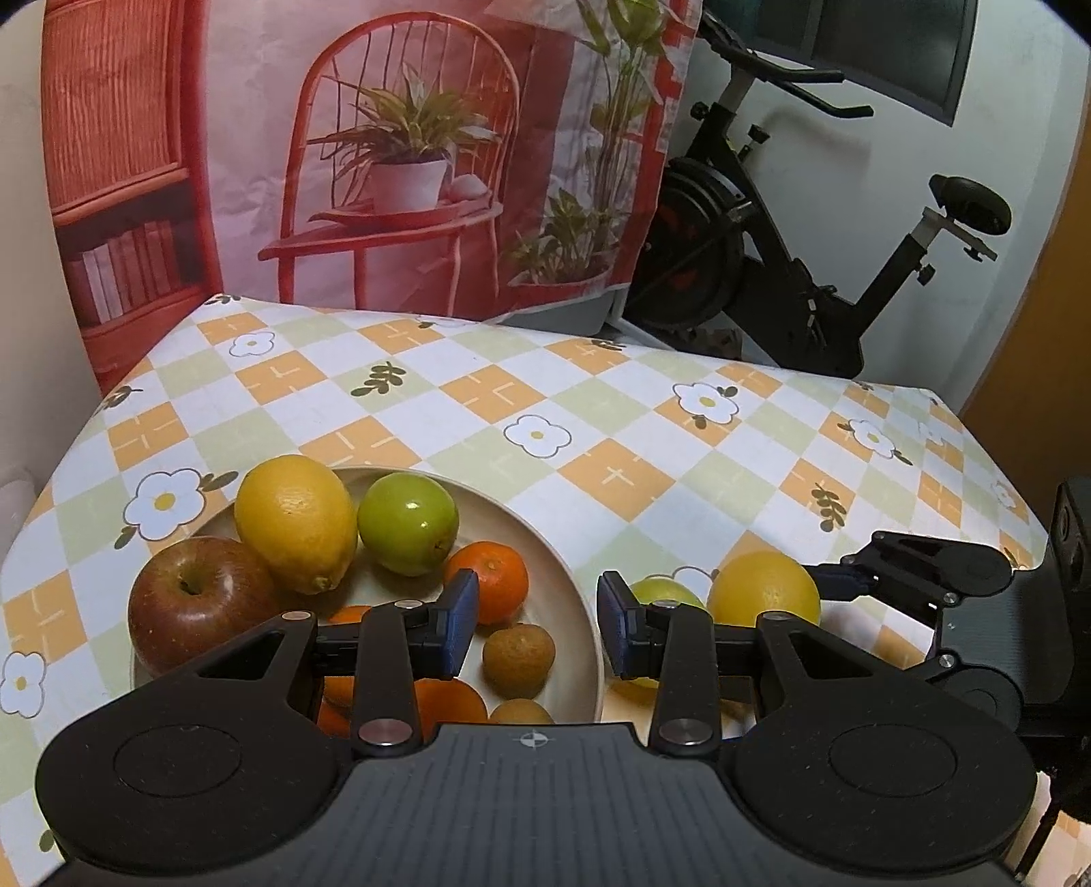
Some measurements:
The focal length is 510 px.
The beige plate at pixel (554, 604) and the lemon at pixel (293, 510): distance?
0.119 m
How wide should I open the fingers to get around the green apple at pixel (407, 518)?
0.045 m
Which is at a greater distance from the camera, the kiwi at pixel (517, 657) or the red apple at pixel (206, 589)?
The kiwi
